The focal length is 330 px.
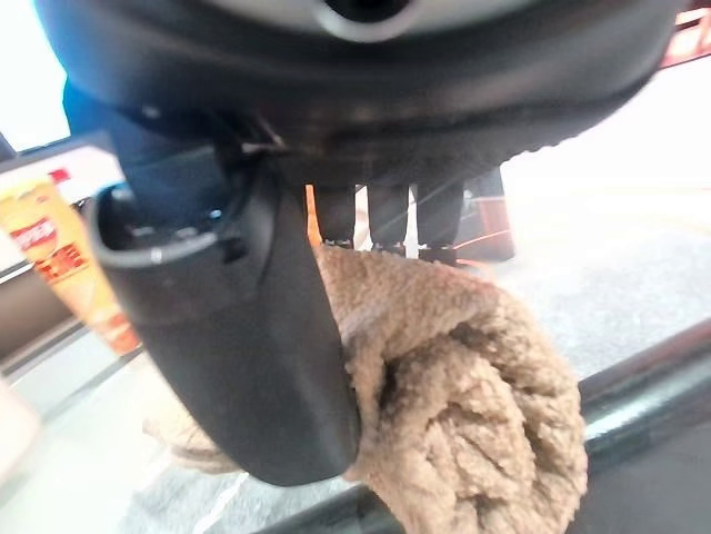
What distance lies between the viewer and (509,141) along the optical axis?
0.058 m

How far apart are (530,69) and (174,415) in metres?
0.134

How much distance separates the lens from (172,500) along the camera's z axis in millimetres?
187

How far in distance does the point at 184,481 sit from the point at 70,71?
8.54 inches

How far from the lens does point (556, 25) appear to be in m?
0.041

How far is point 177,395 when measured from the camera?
0.211 feet

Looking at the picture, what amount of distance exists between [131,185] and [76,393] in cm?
41.8

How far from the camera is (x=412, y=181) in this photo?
72mm

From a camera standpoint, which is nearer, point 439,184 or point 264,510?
point 439,184

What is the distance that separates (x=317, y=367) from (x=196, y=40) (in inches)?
2.19

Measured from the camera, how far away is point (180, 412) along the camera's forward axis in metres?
0.115

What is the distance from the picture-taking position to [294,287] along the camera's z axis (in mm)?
61

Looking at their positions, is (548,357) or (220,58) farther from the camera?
(548,357)

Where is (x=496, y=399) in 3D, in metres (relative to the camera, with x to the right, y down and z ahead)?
(0.029, 0.025, 0.071)

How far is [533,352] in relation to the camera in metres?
0.075

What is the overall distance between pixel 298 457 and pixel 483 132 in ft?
0.239

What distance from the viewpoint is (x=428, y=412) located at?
0.228 feet

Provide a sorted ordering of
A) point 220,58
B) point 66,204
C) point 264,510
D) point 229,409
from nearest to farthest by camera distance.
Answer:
point 220,58
point 229,409
point 264,510
point 66,204

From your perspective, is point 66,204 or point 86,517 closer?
point 86,517

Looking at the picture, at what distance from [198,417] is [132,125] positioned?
0.053 metres

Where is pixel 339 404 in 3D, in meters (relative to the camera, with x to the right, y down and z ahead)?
(-0.004, 0.026, 0.071)

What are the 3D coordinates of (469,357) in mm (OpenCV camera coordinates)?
(24, 17, 71)

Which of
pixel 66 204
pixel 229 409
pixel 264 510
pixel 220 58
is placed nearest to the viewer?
pixel 220 58
